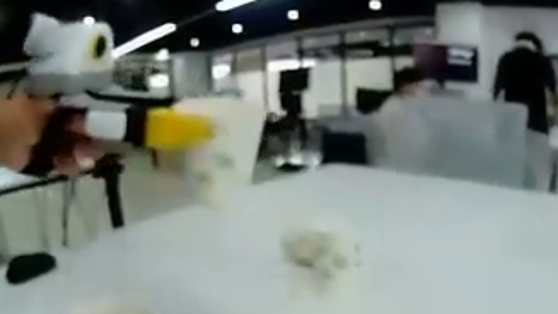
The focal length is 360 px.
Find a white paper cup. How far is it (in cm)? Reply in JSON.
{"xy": [219, 168], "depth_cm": 28.9}
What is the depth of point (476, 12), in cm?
398.6
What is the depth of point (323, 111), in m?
5.743
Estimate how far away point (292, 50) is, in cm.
542.5
